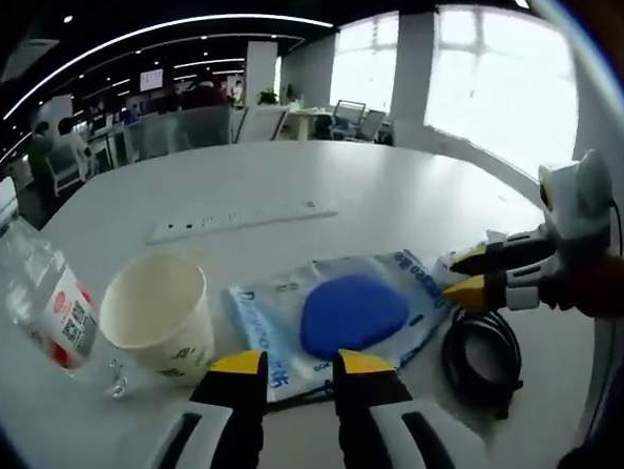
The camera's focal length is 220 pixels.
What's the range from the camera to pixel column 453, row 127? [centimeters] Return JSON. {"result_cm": 195}
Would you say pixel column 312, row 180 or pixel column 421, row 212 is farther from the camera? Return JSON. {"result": "pixel column 312, row 180"}
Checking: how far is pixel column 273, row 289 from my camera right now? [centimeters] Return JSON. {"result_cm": 20}
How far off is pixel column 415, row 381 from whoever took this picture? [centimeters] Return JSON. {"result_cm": 14}
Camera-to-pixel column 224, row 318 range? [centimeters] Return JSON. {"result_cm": 19}
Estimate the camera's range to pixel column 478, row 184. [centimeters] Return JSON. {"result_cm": 72}
